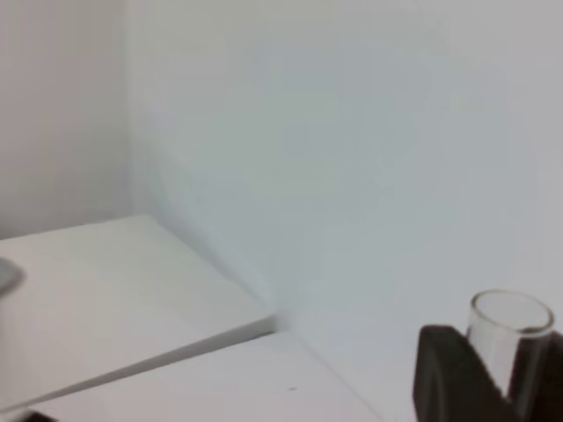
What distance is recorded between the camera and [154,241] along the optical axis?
1.113 m

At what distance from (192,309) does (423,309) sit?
42.0 centimetres

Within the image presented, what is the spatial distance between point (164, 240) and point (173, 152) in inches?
7.30

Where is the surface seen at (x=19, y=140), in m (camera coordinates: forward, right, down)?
(1.151, -0.537, -0.184)

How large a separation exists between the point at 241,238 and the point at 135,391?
31.7 centimetres

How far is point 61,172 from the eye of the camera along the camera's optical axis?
122.3 cm

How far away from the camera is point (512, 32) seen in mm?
451

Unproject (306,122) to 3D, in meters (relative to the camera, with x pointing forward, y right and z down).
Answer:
(0.708, 0.046, -0.138)

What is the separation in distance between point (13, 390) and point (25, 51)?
70.0 cm

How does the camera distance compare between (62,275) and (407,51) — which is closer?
(407,51)

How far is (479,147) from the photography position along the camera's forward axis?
0.500 m

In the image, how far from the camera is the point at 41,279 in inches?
38.16

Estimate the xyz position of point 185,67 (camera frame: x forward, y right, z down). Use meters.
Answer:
(0.950, -0.153, -0.282)

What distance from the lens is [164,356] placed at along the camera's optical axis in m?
0.789

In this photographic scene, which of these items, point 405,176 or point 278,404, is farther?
point 278,404

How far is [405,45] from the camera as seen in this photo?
0.537 m

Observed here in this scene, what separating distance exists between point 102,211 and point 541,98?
3.529 ft

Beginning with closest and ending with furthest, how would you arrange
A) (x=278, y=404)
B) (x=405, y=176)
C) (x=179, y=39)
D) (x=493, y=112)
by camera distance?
(x=493, y=112) < (x=405, y=176) < (x=278, y=404) < (x=179, y=39)

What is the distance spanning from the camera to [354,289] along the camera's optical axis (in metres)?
0.709

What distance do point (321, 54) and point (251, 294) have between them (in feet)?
1.473

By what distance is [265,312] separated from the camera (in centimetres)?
89.4

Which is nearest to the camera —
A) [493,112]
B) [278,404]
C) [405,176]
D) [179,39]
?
[493,112]
